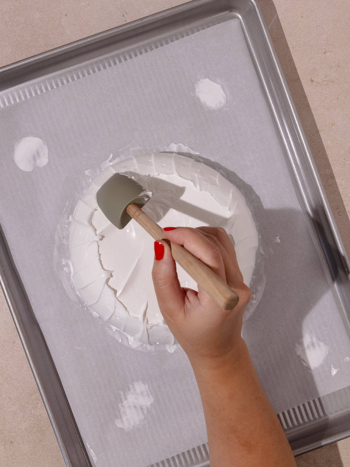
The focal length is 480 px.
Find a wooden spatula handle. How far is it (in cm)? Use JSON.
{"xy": [190, 263], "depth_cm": 37.6}
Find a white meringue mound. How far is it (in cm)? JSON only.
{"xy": [133, 248], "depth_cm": 50.0}
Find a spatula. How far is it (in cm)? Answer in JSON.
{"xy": [129, 206], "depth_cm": 45.1}
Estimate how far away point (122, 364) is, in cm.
55.3
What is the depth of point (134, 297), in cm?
50.0
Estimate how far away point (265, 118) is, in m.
0.577
